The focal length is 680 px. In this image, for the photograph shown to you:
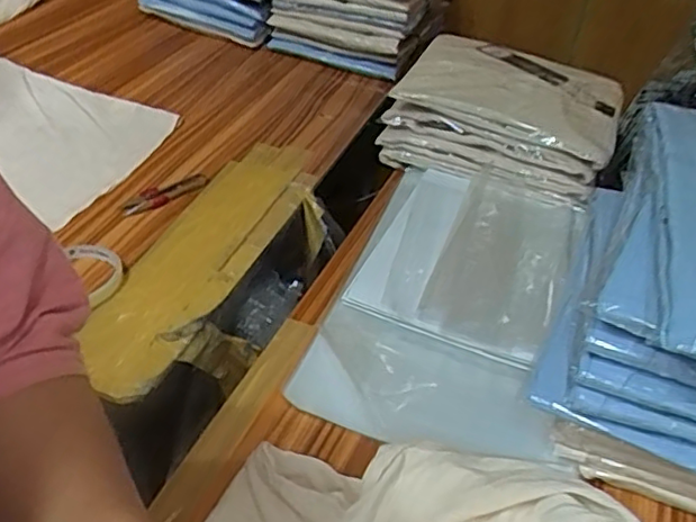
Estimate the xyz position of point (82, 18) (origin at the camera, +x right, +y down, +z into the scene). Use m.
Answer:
(-0.454, -0.414, 1.157)

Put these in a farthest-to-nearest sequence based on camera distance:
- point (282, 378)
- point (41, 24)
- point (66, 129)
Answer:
point (41, 24) > point (66, 129) > point (282, 378)

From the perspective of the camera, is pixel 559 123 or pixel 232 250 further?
pixel 559 123

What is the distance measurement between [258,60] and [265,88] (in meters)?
0.057

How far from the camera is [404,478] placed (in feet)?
1.544

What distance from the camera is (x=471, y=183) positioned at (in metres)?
0.795

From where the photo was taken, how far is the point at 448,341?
23.65 inches

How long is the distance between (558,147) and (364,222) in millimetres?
227

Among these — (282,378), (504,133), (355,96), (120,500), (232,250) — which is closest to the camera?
(120,500)

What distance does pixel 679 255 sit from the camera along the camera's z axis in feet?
1.353

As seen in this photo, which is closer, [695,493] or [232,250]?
[695,493]

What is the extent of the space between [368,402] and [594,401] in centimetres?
17.7

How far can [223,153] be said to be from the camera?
82.5cm

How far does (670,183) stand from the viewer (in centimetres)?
45.9

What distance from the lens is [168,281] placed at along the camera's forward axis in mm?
641

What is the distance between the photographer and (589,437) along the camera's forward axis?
0.481 metres

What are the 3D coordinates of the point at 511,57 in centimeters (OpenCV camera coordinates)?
(21.1, -26.3, 87.7)

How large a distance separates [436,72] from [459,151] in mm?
113

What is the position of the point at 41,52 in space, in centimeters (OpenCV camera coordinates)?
(-53.1, -36.1, 117.1)

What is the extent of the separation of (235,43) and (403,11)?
0.935 ft

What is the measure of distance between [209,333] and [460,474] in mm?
251

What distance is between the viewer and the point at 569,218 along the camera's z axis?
76.1 cm
